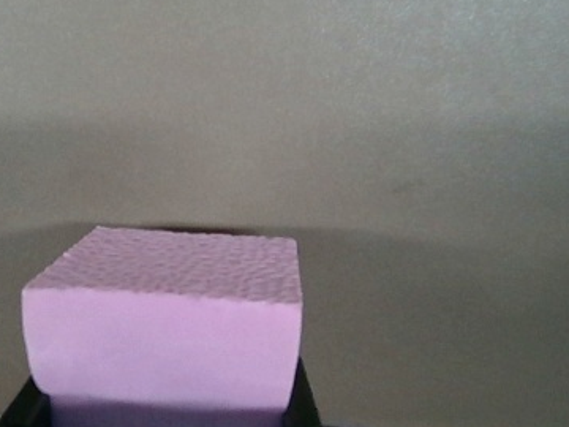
1. the pink cube @ (166, 340) or the spot at (37, 24) nearer to camera
the pink cube @ (166, 340)
2. the depth at the spot at (133, 399)?
approximately 5.1 inches
3. From the camera, how far is the spot at (86, 51)?
approximately 7.4 inches
4. For my depth test, please say which of the spot at (245, 343) and the spot at (48, 138) is the farther object.
the spot at (48, 138)
5. What's the depth of the spot at (124, 336) in this frame?
approximately 5.0 inches
6. From this vantage point, how far off is the spot at (253, 116)?
approximately 7.8 inches
7. Checking: how far is the pink cube @ (166, 340) from the spot at (48, 138)?
approximately 3.9 inches
